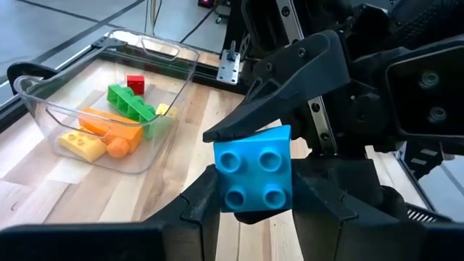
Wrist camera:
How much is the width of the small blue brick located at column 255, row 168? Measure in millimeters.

Around 29 mm

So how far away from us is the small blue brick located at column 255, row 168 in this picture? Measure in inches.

Around 3.7 in

